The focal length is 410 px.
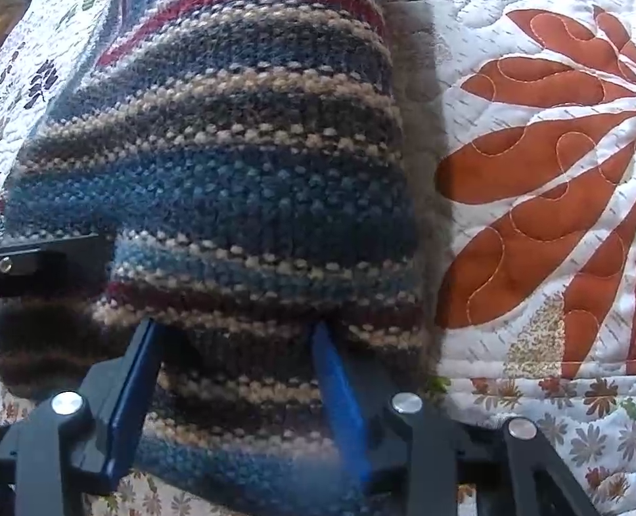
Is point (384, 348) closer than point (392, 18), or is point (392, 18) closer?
point (384, 348)

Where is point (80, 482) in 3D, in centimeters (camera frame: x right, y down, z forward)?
(-4.2, 4.4, 5.8)

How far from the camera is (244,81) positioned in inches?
4.14

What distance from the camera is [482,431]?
80 millimetres

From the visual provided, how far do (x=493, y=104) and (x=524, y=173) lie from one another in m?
0.032

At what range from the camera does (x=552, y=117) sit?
132 millimetres

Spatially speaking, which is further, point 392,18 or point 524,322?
point 392,18

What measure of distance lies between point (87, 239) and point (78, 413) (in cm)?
7.7

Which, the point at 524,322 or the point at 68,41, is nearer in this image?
the point at 524,322

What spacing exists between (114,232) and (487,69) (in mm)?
162

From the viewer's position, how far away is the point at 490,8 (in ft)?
0.508

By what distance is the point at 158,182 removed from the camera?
0.112m

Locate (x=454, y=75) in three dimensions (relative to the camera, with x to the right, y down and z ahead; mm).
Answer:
(63, -76, 156)

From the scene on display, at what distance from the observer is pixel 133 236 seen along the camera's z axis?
0.378ft

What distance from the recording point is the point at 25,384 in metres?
0.149

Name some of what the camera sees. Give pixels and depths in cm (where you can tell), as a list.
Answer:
- floral quilt [598,127]
- sweater [235,127]: 10.6 cm

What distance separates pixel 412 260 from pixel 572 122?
0.088m

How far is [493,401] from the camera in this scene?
0.416 ft
